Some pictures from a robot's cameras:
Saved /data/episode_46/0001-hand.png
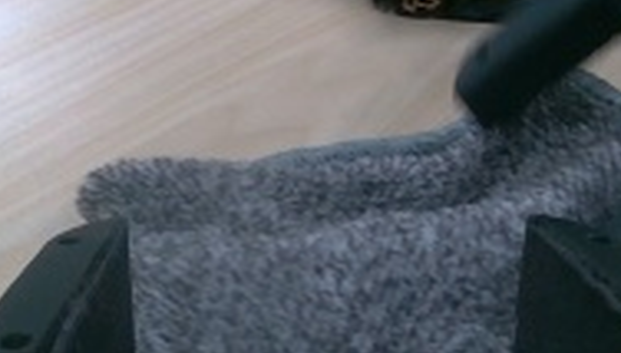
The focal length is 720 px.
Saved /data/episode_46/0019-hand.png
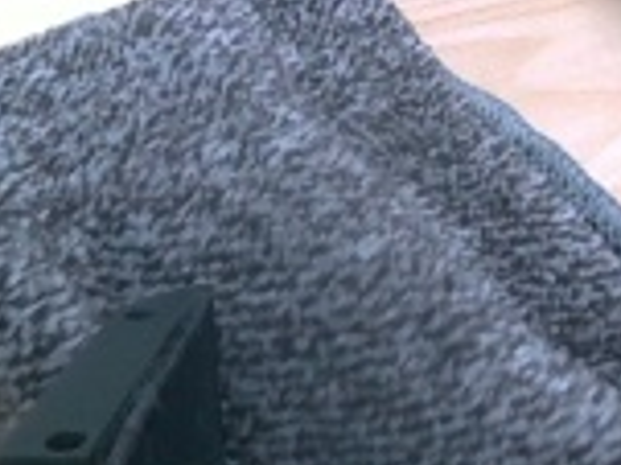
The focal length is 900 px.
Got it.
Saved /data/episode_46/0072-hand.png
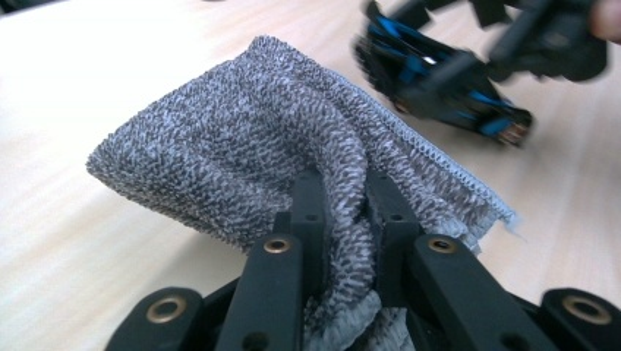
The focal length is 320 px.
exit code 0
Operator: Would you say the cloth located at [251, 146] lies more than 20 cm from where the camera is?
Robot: nope
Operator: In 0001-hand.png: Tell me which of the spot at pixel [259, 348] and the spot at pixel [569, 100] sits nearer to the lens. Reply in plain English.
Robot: When the spot at pixel [259, 348] and the spot at pixel [569, 100] are compared by distance to the camera, the closer is the spot at pixel [259, 348].
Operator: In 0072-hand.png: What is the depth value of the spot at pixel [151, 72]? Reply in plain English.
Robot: The depth of the spot at pixel [151, 72] is 27.4 cm.
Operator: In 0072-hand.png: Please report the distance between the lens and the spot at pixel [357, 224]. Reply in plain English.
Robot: The estimated depth of the spot at pixel [357, 224] from the camera is 8.6 cm.
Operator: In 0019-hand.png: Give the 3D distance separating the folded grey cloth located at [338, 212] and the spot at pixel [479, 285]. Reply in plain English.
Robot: The vector from the folded grey cloth located at [338, 212] to the spot at pixel [479, 285] has a length of 2.0 cm.
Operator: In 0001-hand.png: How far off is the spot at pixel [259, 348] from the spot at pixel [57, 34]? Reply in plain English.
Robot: In the real scene, the spot at pixel [57, 34] and the spot at pixel [259, 348] are separated by 14.4 cm, point to point.
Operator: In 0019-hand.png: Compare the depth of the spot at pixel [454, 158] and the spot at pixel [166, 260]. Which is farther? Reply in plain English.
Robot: Of the pair the spot at pixel [454, 158] and the spot at pixel [166, 260], the one farther out is the spot at pixel [454, 158].
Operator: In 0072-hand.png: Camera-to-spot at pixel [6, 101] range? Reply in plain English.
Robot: The distance between the lens and the spot at pixel [6, 101] is 24.0 cm.
